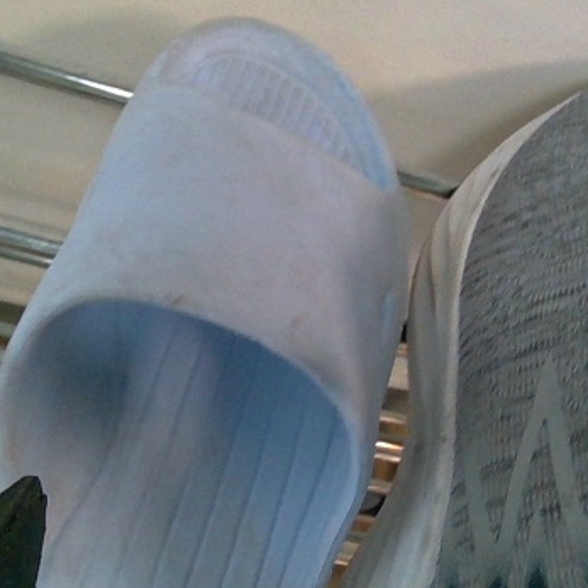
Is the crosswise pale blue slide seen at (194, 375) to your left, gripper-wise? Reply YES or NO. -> YES
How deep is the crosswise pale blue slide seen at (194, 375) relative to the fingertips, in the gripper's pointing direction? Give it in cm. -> 5.9
